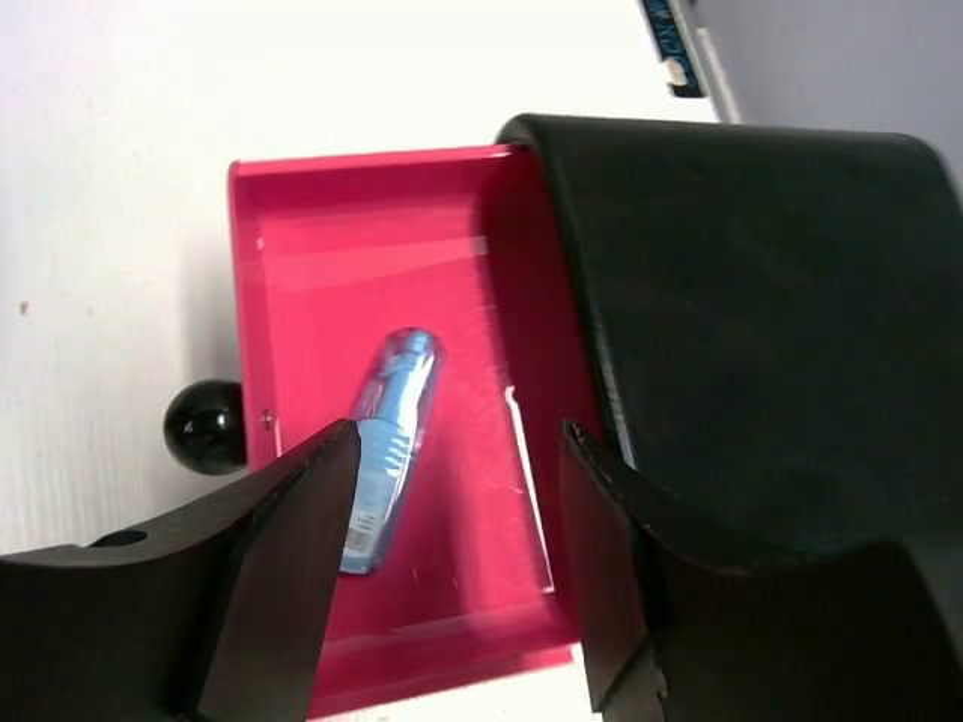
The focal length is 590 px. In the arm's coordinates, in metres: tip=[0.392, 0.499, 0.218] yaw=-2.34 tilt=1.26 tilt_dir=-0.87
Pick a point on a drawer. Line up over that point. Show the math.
Drawer: pixel (407, 226)
Where the gripper would land: (412, 474)
Offset right in the picture: about -0.007 m
Offset up in the picture: about 0.096 m
Picture right, in the arm's axes = (cos(yaw), sin(yaw)) = (cos(-2.34), sin(-2.34)) = (-0.696, -0.718)
Picture up, in the arm's axes = (-sin(yaw), cos(yaw)) = (0.718, -0.696)
Move = offset right * picture right + offset up * picture up = -0.007 * (-0.696, -0.718) + 0.096 * (0.718, -0.696) = (0.074, -0.062) m
Target = tip + move = (0.392, 0.499) + (0.074, -0.062) = (0.466, 0.437) m
Length of the move = sqrt(0.074^2 + (-0.062)^2) = 0.097 m
Lined up before moving (within 0.02 m)? 0.097 >= 0.02, so no
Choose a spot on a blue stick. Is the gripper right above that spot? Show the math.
Blue stick: pixel (387, 453)
Where the gripper would land: (412, 474)
Offset right in the picture: about -0.009 m
Offset up in the picture: about 0.007 m
Picture right, in the arm's axes = (cos(yaw), sin(yaw)) = (cos(-2.34), sin(-2.34)) = (-0.696, -0.718)
Picture up, in the arm's axes = (-sin(yaw), cos(yaw)) = (0.718, -0.696)
Move = offset right * picture right + offset up * picture up = -0.009 * (-0.696, -0.718) + 0.007 * (0.718, -0.696) = (0.011, 0.002) m
Target = tip + move = (0.392, 0.499) + (0.011, 0.002) = (0.403, 0.501) m
Length of the move = sqrt(0.011^2 + 0.002^2) = 0.011 m
Lined up (within 0.02 m)? 0.011 < 0.02, so yes
